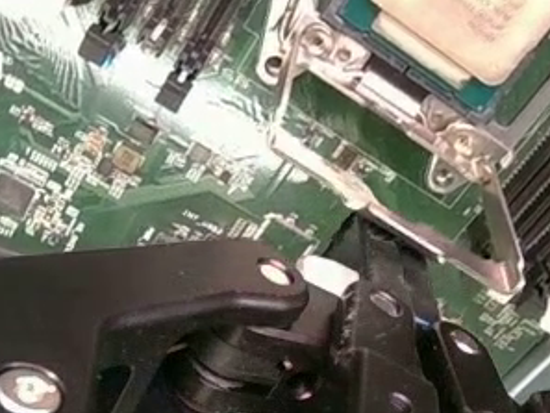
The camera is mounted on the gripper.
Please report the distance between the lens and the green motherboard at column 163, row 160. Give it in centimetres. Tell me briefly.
The camera sees the green motherboard at column 163, row 160 at a depth of 21 centimetres.
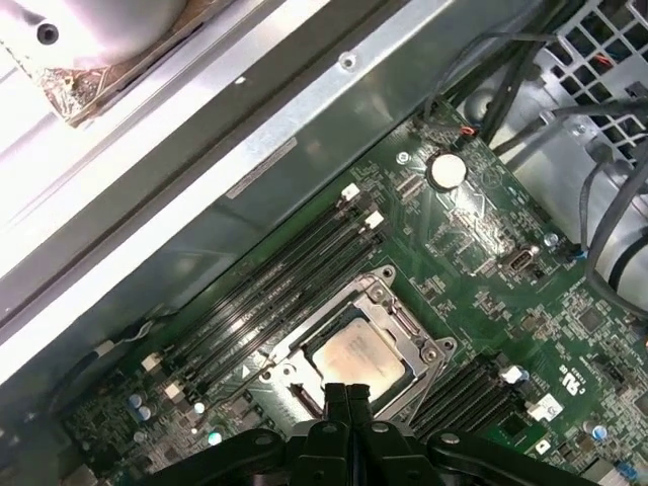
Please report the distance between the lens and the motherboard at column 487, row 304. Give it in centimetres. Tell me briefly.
The camera sees the motherboard at column 487, row 304 at a depth of 24 centimetres.
